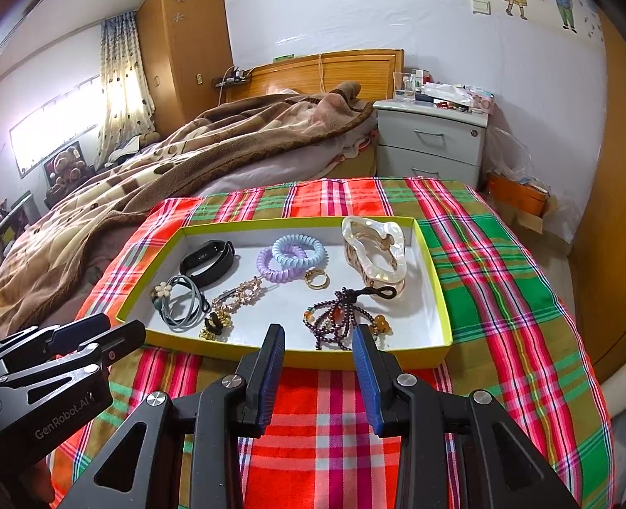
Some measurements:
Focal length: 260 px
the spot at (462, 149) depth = 678 mm
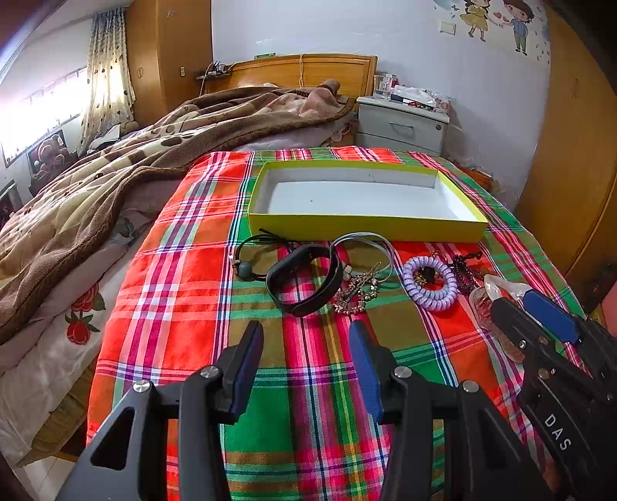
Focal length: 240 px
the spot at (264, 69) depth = 1230 mm
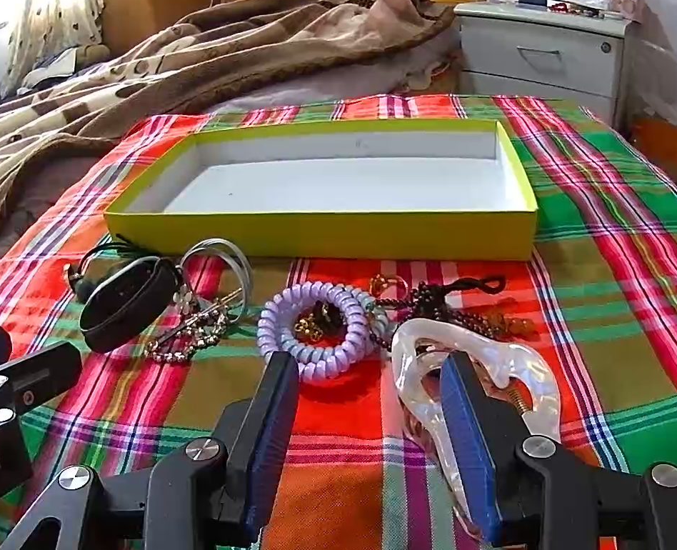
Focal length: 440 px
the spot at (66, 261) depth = 279 mm
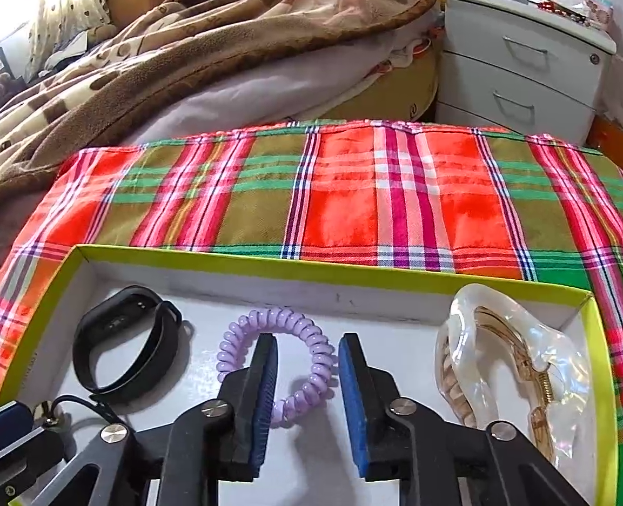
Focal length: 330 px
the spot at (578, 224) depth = 170 mm
